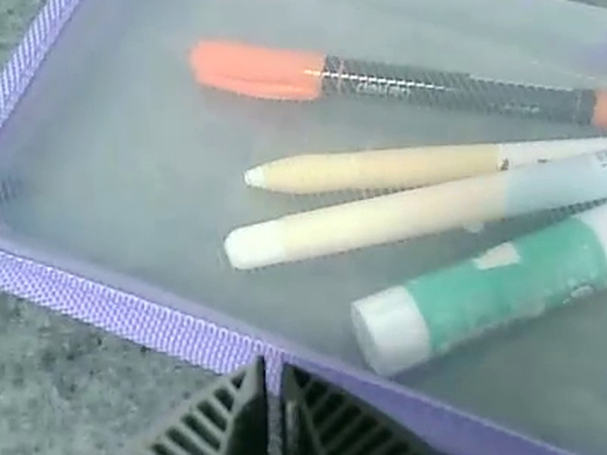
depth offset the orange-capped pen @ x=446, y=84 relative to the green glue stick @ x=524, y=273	0.050 metres
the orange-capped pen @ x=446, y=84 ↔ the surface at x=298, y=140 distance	0.049 metres
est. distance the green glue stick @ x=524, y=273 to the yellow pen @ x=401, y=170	0.047 metres
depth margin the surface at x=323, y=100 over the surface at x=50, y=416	0.037 metres
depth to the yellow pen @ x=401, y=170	0.191 metres
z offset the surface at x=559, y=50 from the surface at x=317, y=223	0.036 metres
